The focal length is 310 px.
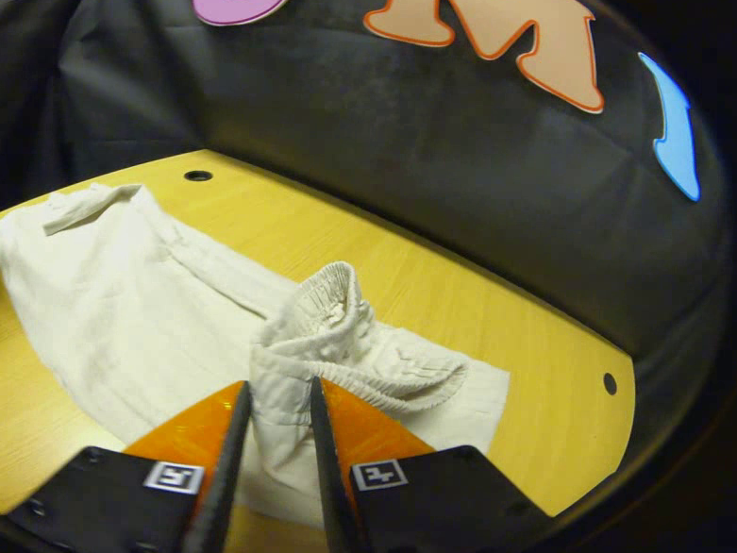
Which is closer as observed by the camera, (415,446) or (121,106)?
(415,446)

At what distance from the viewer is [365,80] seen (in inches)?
13.56

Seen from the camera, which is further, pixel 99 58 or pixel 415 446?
pixel 99 58

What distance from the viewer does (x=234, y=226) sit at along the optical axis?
367 millimetres

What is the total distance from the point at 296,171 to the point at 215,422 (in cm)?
49.8

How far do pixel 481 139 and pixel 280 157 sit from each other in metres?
0.345

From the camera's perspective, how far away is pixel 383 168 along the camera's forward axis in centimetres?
43.5

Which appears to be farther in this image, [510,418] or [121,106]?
[121,106]

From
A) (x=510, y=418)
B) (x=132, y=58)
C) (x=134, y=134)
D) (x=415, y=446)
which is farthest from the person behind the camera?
(x=134, y=134)

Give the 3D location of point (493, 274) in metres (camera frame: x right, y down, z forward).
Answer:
(0.223, -0.002, 0.502)

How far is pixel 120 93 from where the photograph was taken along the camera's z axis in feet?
1.412

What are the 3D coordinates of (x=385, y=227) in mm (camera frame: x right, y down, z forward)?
(30, -89, 489)

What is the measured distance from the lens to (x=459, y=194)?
434 millimetres

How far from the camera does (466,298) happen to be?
0.407 meters

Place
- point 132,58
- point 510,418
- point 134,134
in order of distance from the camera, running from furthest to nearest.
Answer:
point 134,134 > point 132,58 > point 510,418

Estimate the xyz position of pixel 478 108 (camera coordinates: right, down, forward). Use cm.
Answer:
(17.0, -24.5, 33.4)

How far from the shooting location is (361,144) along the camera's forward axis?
417mm

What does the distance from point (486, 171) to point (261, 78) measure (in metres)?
0.395

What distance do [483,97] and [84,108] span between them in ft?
3.267

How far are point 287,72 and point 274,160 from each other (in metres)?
0.195

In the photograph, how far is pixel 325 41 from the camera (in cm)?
30.5

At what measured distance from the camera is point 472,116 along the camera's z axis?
0.346 metres

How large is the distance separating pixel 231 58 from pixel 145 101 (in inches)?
12.62
